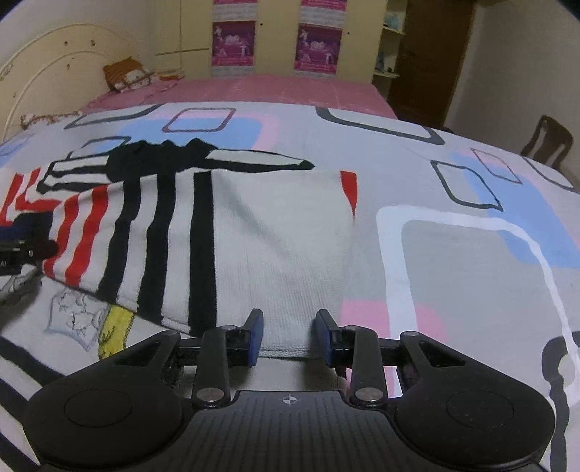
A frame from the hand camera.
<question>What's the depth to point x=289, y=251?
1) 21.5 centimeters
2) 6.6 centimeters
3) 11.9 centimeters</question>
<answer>1) 21.5 centimeters</answer>
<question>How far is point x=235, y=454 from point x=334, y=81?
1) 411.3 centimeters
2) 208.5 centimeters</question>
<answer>2) 208.5 centimeters</answer>
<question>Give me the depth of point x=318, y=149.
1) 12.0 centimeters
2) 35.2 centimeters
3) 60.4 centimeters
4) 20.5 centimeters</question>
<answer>2) 35.2 centimeters</answer>
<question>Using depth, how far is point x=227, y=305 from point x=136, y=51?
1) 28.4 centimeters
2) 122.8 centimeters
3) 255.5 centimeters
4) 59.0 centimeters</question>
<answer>3) 255.5 centimeters</answer>
